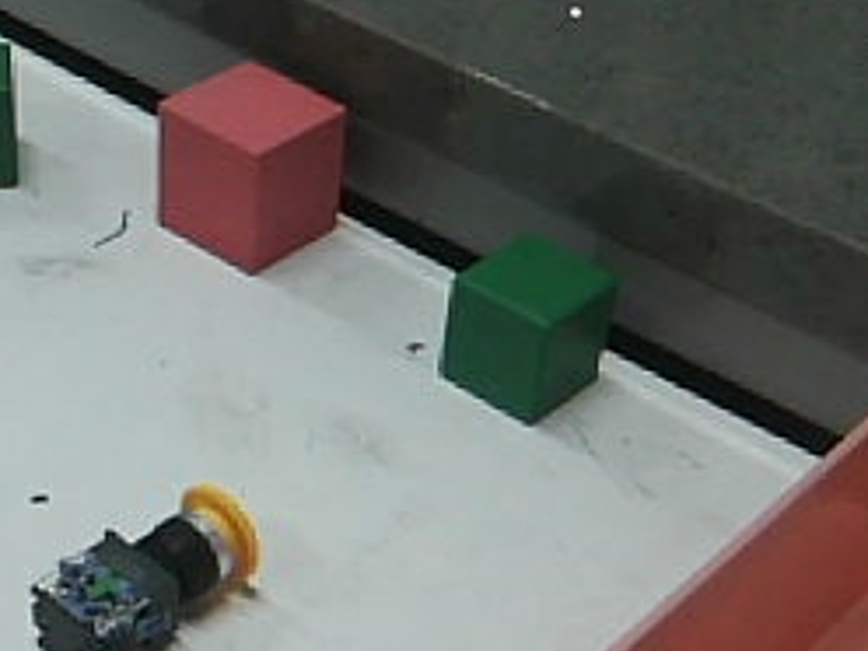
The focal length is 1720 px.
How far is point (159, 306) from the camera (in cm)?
74.5
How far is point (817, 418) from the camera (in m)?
0.682
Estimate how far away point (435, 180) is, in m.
0.758
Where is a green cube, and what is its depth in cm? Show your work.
Location: (523, 327)
Endpoints: (490, 399), (565, 249)
Apparent span = sqrt((565 - 490)**2 + (399 - 249)**2) = 168 px
Real span ~ 6.7 cm
Depth = focal length * real span / apparent span = 1720 * 6.7 / 168 = 68.6 cm
